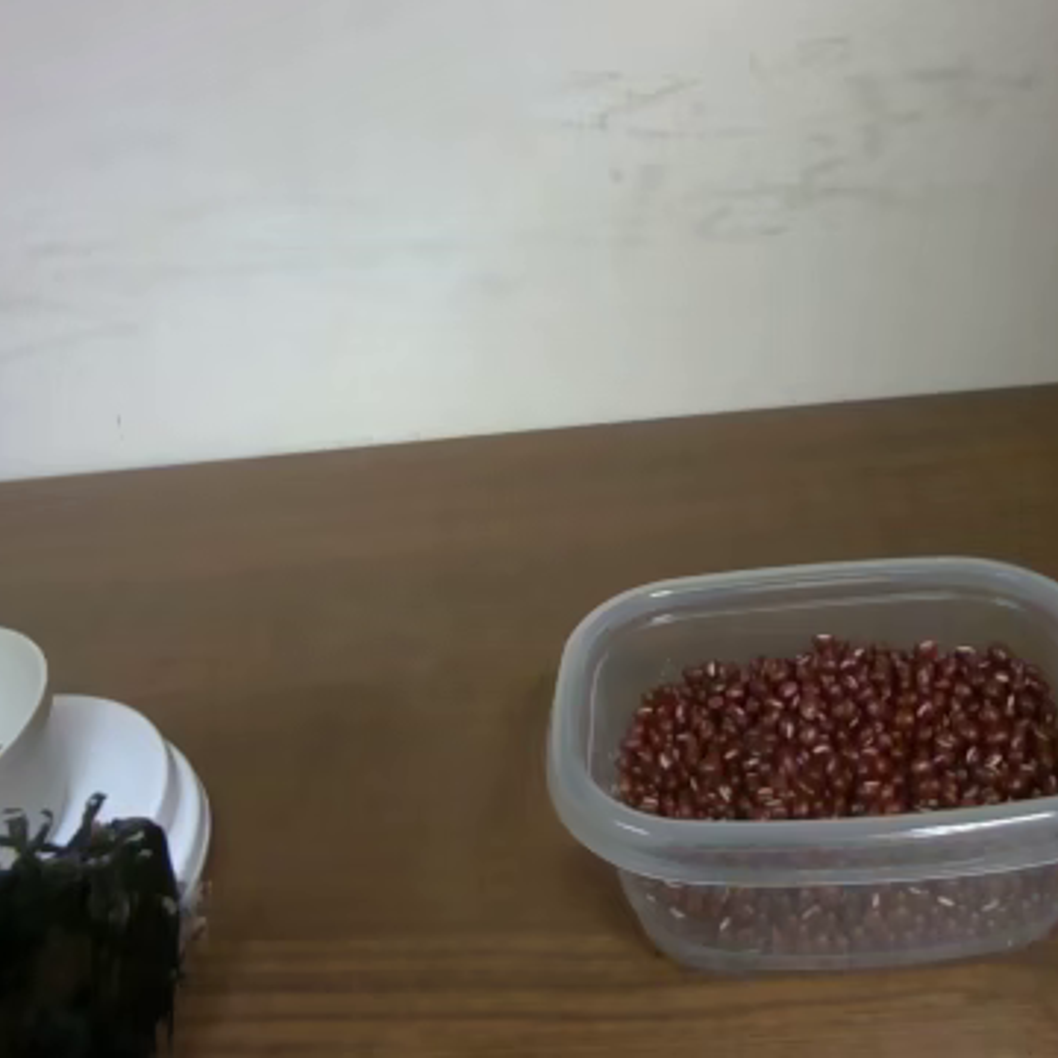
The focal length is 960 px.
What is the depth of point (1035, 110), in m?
0.540
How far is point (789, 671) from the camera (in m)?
0.311
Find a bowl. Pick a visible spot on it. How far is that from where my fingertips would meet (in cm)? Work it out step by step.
Where the fingertips would meet: at (645, 878), depth ≈ 9.5 cm
Bowl: at (933, 886), depth ≈ 23.8 cm
Forward = object depth − fingertip depth = 23.8 − 9.5 = 14.3 cm
Right of the fingertips ≈ 7.2 cm
Down from the fingertips ≈ 5.5 cm
Total distance = √(forward² + right² + down²) = √(14.3² + 7.2² + 5.5²) = 16.9 cm
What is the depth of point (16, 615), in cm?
48.6
